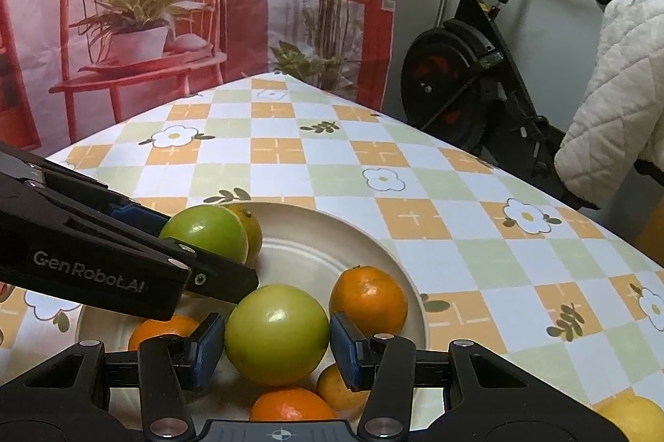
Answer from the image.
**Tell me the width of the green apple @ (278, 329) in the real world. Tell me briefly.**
Looks like 4.1 centimetres.

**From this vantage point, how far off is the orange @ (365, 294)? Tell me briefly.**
Roughly 18.2 centimetres from the viewpoint.

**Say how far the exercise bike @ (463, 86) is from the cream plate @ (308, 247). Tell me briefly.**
About 104.3 centimetres.

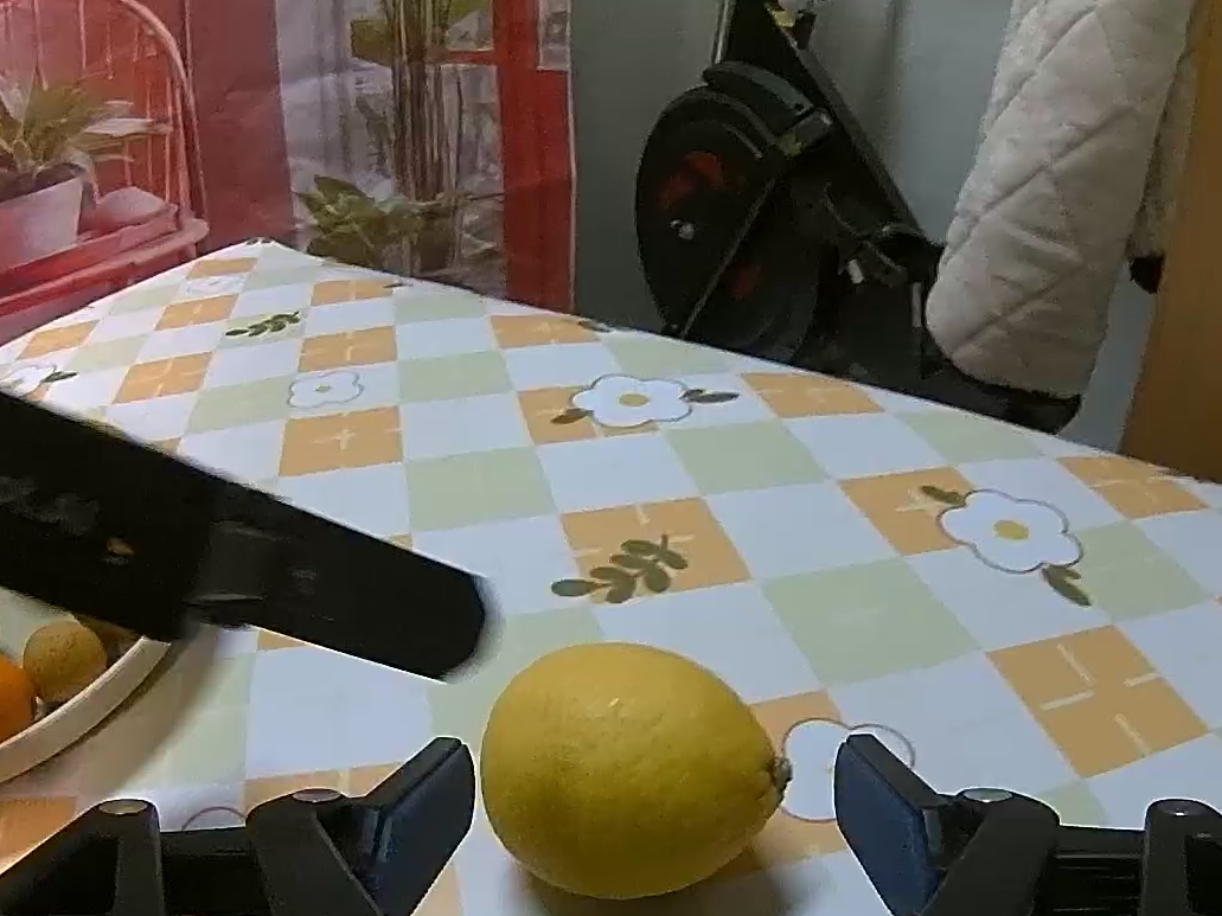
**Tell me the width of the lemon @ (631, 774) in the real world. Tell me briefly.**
Looks like 5.9 centimetres.

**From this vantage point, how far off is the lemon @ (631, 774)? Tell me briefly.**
Roughly 16.7 centimetres from the viewpoint.

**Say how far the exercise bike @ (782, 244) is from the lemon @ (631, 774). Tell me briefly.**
About 114.4 centimetres.

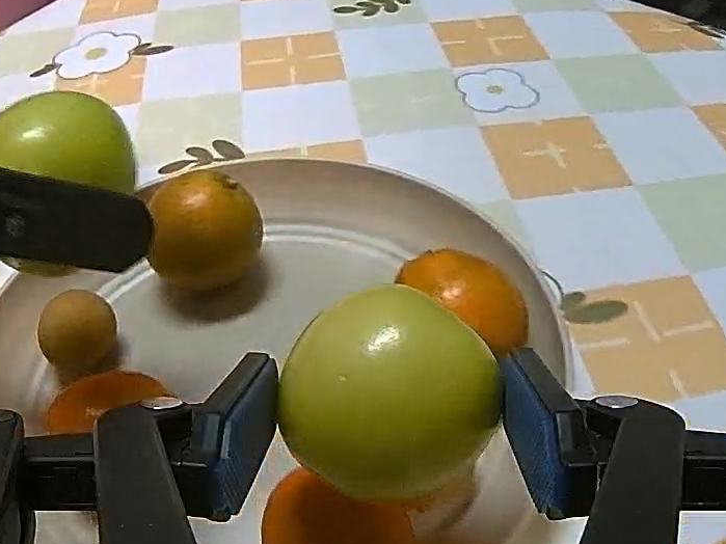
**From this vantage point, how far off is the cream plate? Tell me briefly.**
Roughly 29.7 centimetres from the viewpoint.

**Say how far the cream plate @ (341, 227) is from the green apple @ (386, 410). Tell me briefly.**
About 17.1 centimetres.

